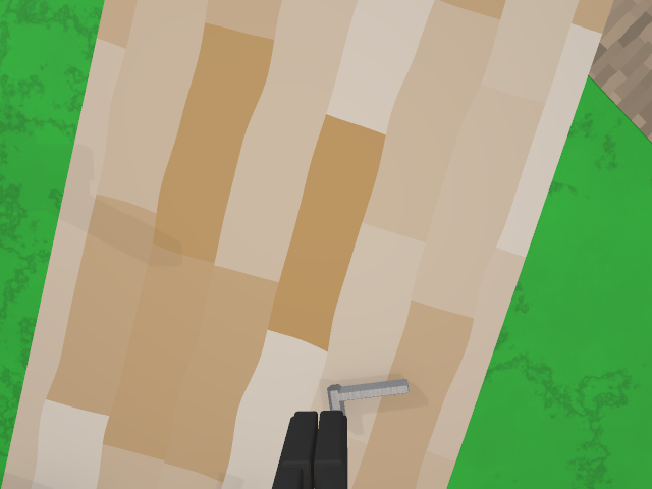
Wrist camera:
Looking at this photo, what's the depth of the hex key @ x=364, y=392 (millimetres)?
222 millimetres

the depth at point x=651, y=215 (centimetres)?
20.5 centimetres

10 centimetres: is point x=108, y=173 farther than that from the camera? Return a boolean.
True

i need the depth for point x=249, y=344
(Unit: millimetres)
234 millimetres

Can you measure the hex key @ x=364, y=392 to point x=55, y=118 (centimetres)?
23.8 centimetres

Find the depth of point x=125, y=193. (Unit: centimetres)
23.1 centimetres

